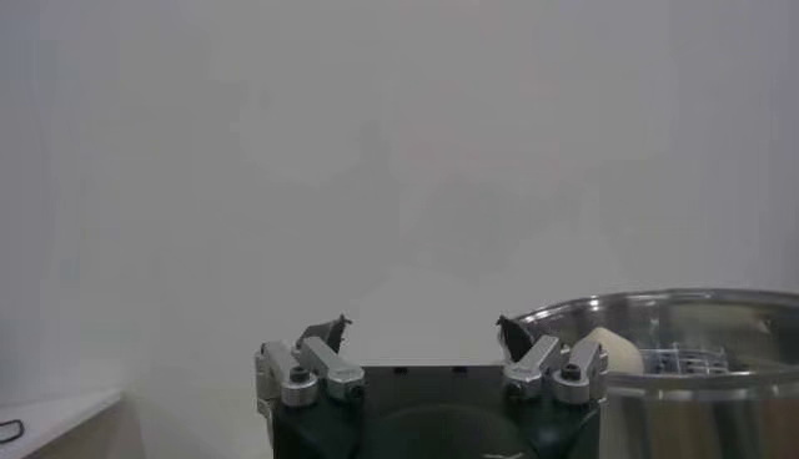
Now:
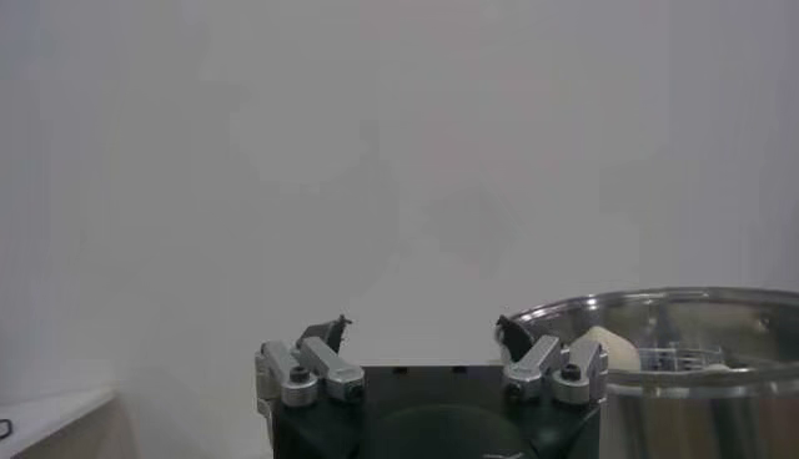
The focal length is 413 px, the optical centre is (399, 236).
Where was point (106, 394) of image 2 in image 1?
[113, 396]
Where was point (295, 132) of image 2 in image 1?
[298, 135]
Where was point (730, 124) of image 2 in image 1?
[732, 124]
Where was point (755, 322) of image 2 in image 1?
[758, 323]
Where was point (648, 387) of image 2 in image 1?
[650, 389]
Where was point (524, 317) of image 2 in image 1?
[528, 318]
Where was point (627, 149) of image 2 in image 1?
[629, 150]
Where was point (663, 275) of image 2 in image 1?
[665, 275]
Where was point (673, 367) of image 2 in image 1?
[676, 368]
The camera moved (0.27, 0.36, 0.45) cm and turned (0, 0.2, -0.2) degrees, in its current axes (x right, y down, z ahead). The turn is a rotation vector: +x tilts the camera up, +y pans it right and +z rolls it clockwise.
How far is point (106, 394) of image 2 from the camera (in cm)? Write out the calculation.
Match in image 1: (113, 396)
Lens distortion: small
Without the rotation = (113, 396) rotated by (0, -0.2, 0.2) degrees = (110, 395)
Parallax in x = 110 − 106 = 4 px, too small to triangulate
Depth ≈ 67.7 cm
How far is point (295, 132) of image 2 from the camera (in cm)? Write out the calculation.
Match in image 1: (298, 135)
Lens distortion: small
Without the rotation = (298, 135) rotated by (0, -0.2, 0.2) degrees = (297, 135)
Parallax in y = 135 − 132 = 3 px, too small to triangulate
Depth ≈ 67.0 cm
